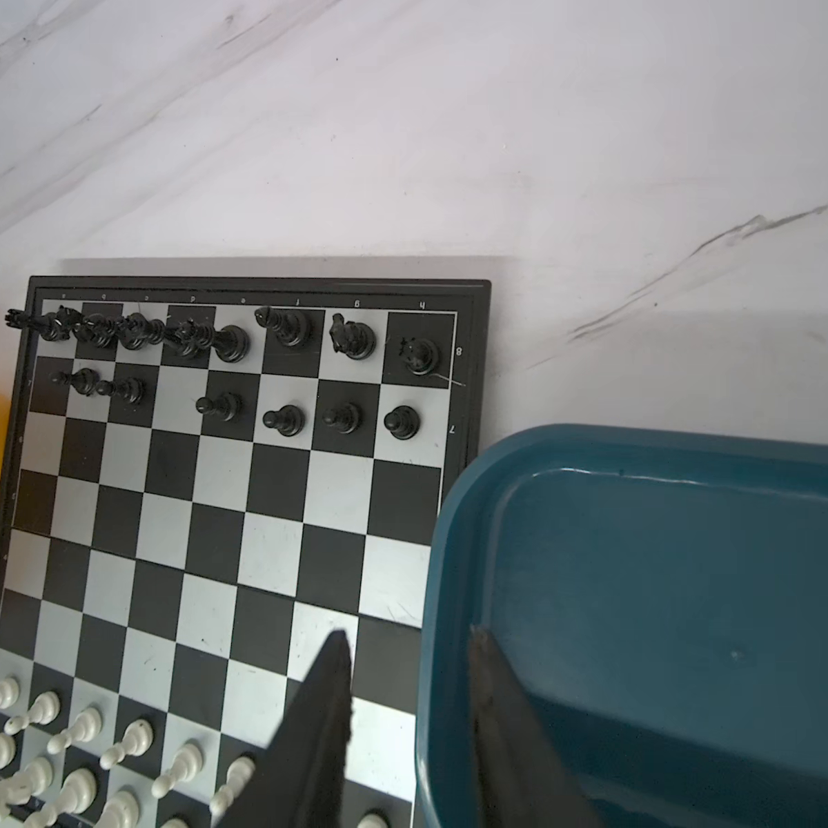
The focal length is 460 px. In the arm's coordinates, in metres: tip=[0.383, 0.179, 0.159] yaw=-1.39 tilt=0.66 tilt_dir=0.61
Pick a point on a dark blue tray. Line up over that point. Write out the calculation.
Dark blue tray: at (764, 573)
Going straight down, the gripper lands at: (485, 540)
Offset right in the image ~ 0.115 m
Offset up in the image ~ -0.010 m
Image right, in the arm's axes = (cos(yaw), sin(yaw)) = (cos(-1.39), sin(-1.39)) = (0.180, -0.984)
Image up, in the arm's axes = (-sin(yaw), cos(yaw)) = (0.984, 0.180)
Move = offset right * image right + offset up * image up = 0.115 * (0.180, -0.984) + (-0.010) * (0.984, 0.180) = (0.011, -0.115) m
Goal = tip + move = (0.383, 0.179) + (0.011, -0.115) = (0.394, 0.064) m
Length of the move = sqrt(0.011**2 + (-0.115)**2) = 0.116 m
Already lined up (within 0.02 m)? 0.116 >= 0.02, so no
